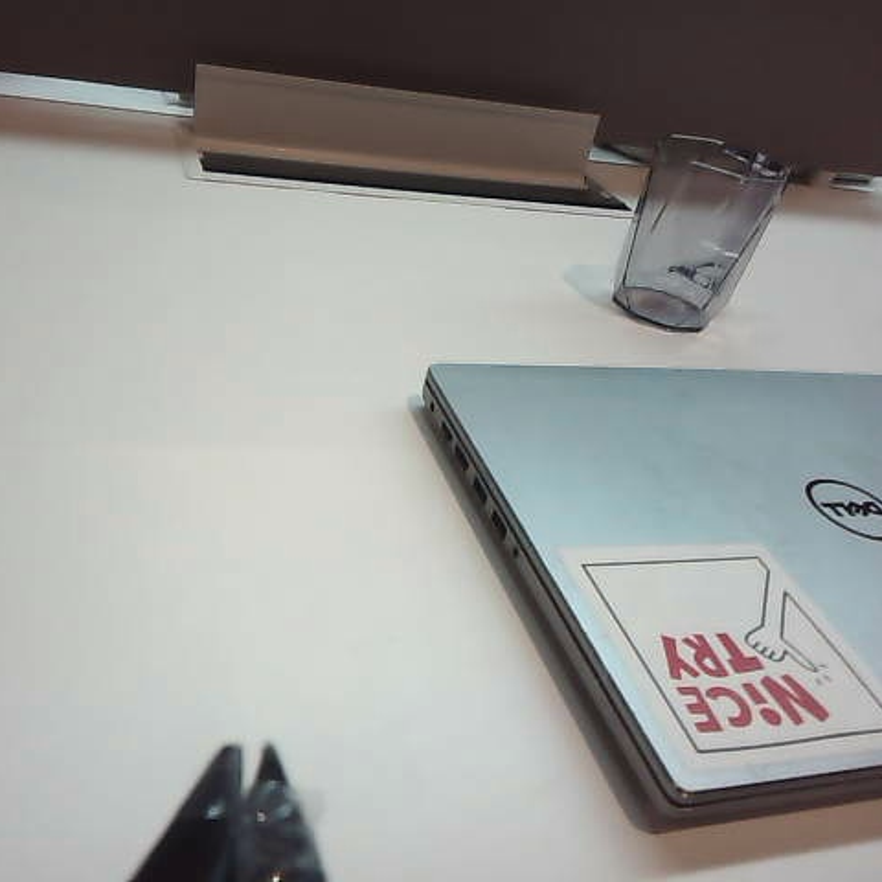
[request] With x increasing rightward, is the step dx from the image centre to the laptop positive?
[reply] Yes.
[request] To turn away from the laptop, should the wrist camera pan right or left?
[reply] Left.
[request] Would the horizontal pixel coordinate of the centre be smaller than that of the cup?
[reply] Yes.
[request] Say the cup is blown rightward. Does it drift toward the edge or the middle of the image?
[reply] The edge.
